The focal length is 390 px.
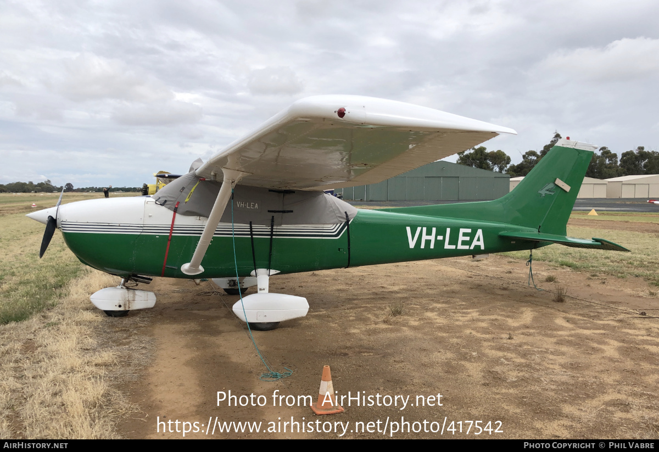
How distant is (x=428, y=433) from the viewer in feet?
9.76

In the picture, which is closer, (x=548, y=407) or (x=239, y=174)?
(x=548, y=407)

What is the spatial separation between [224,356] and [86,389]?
1417mm

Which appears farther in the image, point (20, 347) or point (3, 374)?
point (20, 347)

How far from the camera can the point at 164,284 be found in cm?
870

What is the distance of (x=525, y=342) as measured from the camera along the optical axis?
494 cm

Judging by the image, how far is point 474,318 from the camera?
5.98 metres

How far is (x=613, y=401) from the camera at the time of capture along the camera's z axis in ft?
11.2

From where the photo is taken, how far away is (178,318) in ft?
19.7

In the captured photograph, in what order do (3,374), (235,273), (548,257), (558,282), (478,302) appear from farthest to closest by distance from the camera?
(548,257) → (558,282) → (478,302) → (235,273) → (3,374)

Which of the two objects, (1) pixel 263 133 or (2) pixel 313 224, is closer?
(1) pixel 263 133

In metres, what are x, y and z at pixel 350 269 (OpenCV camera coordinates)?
(0.56, 1.20, 10.59)

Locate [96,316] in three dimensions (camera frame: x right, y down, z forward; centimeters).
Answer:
(-348, 135, 576)

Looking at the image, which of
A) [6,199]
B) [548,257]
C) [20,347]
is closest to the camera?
[20,347]

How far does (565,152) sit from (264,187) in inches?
225

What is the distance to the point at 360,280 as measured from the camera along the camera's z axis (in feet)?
29.4

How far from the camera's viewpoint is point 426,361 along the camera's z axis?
4.36 meters

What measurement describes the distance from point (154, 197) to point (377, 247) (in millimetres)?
3534

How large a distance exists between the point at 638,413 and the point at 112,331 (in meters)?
5.88

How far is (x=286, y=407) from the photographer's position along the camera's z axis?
335cm

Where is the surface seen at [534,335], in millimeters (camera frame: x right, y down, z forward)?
(2746, 1474, 5188)

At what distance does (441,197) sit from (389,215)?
4484cm

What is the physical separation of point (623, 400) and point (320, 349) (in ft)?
9.88
